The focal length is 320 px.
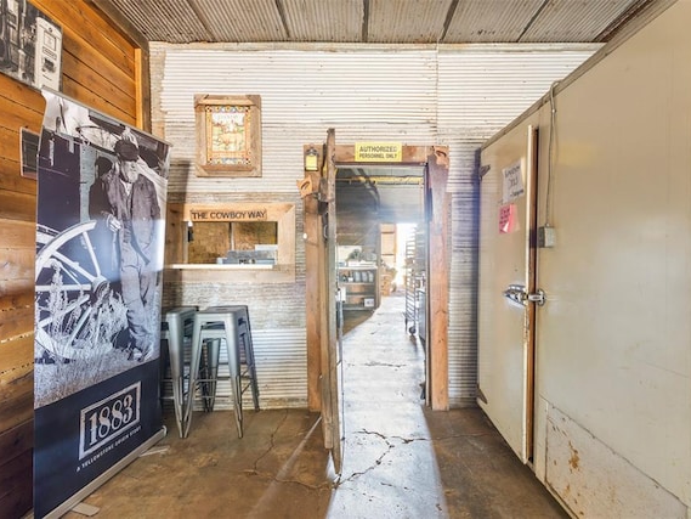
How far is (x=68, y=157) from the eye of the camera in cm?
160

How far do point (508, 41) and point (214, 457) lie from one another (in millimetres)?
3629

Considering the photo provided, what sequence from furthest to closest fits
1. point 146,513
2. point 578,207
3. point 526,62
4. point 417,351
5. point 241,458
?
point 417,351 → point 526,62 → point 241,458 → point 146,513 → point 578,207

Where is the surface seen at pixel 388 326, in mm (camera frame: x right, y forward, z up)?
(745, 5586, -1158)

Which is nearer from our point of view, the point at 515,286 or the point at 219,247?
the point at 515,286

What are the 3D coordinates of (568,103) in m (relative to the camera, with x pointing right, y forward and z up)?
(0.99, 1.41, 0.69)

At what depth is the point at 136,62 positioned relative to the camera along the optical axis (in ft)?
8.11

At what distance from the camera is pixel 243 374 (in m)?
2.50

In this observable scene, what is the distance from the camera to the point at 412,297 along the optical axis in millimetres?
5534

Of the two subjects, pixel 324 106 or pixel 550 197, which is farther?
pixel 324 106

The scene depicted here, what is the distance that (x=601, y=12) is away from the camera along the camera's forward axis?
7.20ft

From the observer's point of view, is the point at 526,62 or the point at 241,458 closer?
the point at 241,458

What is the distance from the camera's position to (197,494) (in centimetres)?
173

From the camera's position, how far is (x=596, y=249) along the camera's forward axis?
1.26 meters

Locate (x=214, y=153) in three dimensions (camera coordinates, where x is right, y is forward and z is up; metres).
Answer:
(-1.01, 2.55, 0.82)

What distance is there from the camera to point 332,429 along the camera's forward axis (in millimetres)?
1866

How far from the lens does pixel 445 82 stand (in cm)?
255

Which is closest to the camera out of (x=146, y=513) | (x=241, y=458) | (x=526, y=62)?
(x=146, y=513)

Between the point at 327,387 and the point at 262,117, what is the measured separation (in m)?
2.04

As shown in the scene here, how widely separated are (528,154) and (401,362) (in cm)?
268

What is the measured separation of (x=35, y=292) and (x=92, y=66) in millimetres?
1531

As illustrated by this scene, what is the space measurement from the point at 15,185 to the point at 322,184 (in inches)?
59.4

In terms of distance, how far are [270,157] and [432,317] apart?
1.80 metres
